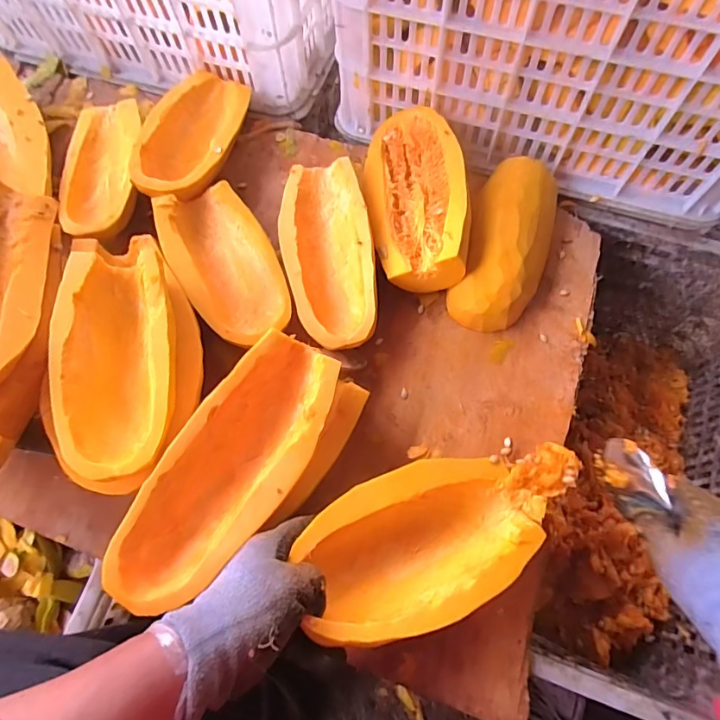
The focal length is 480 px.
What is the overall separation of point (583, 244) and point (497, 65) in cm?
22.8

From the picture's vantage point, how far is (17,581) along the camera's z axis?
0.530m

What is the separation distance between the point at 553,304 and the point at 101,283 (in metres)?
0.478

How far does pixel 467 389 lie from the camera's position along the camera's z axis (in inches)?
20.36

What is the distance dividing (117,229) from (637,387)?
2.479 feet

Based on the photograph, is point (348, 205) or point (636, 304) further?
point (636, 304)

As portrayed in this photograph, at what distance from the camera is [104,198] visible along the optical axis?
23.45 inches

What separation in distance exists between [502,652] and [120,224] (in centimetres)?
59.3

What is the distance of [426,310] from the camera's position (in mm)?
550

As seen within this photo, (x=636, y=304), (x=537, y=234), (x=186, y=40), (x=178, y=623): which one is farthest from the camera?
(x=636, y=304)

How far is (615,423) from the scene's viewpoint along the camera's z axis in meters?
0.658

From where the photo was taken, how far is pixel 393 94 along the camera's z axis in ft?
1.912

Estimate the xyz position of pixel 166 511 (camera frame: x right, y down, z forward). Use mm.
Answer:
(-161, 125, 398)

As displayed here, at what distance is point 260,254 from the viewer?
54.0 centimetres

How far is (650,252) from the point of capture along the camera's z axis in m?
0.645

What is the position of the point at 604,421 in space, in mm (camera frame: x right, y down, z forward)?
(336, 85, 660)

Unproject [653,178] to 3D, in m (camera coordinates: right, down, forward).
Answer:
(0.346, -0.214, 0.565)

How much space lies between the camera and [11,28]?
68.4 cm

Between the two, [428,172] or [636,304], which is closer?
[428,172]

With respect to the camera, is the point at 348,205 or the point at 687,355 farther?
the point at 687,355

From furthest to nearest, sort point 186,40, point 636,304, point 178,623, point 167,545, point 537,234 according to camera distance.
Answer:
point 636,304
point 186,40
point 537,234
point 167,545
point 178,623

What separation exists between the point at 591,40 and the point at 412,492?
452 millimetres

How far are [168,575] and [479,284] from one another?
1.312 ft
